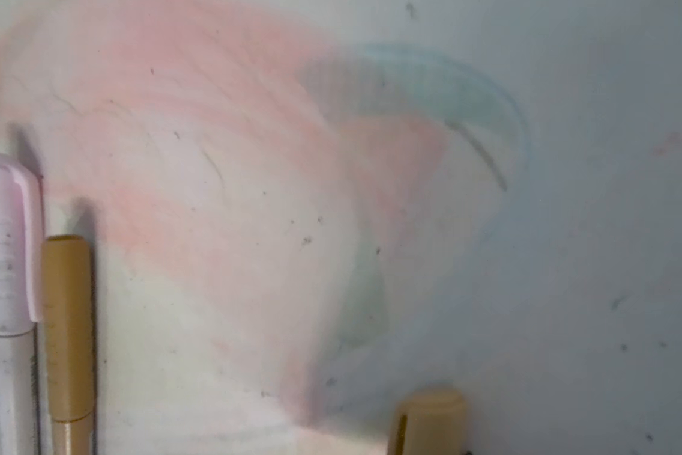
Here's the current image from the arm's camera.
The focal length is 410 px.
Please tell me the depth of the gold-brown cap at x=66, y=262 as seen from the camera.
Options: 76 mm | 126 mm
126 mm
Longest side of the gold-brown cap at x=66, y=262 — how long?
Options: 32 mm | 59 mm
59 mm
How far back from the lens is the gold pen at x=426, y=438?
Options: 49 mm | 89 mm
89 mm
